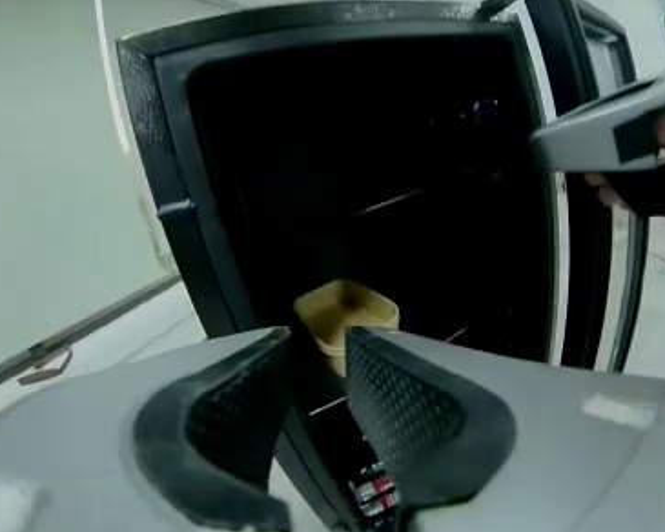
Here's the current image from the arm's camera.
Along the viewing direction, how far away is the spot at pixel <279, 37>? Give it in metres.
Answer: roughly 0.128 m
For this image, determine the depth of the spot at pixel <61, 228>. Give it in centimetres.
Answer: roughly 103.0 cm
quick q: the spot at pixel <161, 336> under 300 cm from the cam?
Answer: yes
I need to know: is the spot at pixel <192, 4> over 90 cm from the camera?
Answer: yes
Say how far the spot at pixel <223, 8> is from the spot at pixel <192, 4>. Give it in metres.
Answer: roughly 0.368 m
